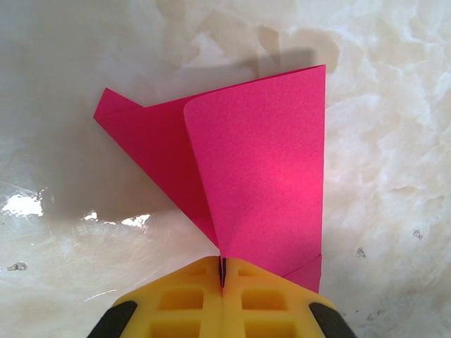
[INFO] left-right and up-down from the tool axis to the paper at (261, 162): 0.014 meters to the right; 0.029 meters up.
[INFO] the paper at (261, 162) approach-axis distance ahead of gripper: 0.025 meters.
